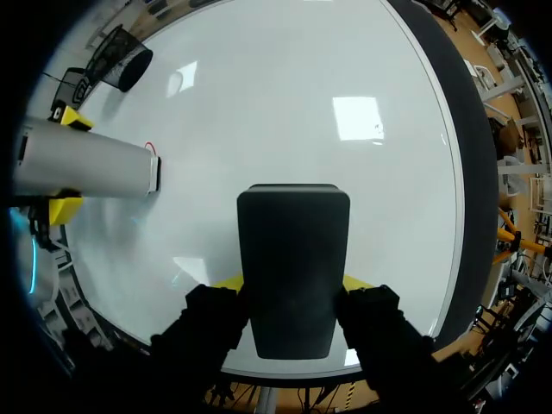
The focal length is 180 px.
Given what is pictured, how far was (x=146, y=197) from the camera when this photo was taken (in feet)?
0.526

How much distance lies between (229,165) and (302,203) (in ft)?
0.332

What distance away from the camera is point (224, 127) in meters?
0.146

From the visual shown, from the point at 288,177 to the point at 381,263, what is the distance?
0.115 meters

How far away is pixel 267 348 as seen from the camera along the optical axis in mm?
85

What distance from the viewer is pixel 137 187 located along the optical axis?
0.125m

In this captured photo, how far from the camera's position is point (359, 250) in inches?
5.81

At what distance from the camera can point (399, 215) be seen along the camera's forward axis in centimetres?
14.2

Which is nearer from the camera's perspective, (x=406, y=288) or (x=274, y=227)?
(x=274, y=227)

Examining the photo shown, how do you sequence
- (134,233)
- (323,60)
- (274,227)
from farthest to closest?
(134,233)
(323,60)
(274,227)

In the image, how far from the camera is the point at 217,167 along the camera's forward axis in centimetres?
15.0

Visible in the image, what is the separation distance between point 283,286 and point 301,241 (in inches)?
0.93

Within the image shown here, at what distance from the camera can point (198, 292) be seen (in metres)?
0.074

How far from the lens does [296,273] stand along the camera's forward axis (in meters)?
0.077

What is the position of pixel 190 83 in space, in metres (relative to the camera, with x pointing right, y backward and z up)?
(-0.109, -0.144, 0.138)

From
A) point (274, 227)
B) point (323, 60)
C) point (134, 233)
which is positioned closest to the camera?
point (274, 227)

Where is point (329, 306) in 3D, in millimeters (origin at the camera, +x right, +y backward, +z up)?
(21, -80, -50)

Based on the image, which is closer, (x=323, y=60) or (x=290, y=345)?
(x=290, y=345)

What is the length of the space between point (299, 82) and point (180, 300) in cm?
26.8

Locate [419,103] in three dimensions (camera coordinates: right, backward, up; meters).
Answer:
(0.136, -0.128, 0.108)

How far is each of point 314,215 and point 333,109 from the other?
0.369 ft

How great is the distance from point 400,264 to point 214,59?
291 mm

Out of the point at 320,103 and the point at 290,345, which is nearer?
the point at 290,345
